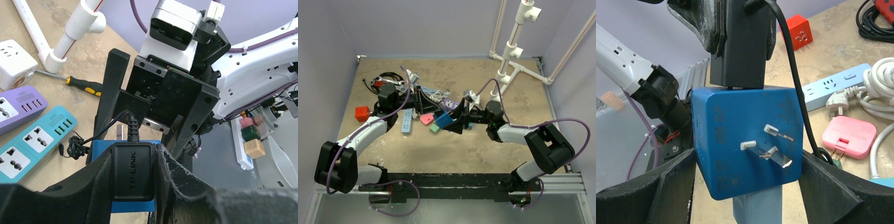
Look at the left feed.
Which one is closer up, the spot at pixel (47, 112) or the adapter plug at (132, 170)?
the adapter plug at (132, 170)
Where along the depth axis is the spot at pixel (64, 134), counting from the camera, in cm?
34.3 centimeters
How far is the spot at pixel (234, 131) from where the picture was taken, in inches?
37.3 inches
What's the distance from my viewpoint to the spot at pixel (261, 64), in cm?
34.6 centimeters
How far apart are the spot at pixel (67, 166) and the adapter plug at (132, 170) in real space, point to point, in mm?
272 millimeters
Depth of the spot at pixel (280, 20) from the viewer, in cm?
62.1 centimeters
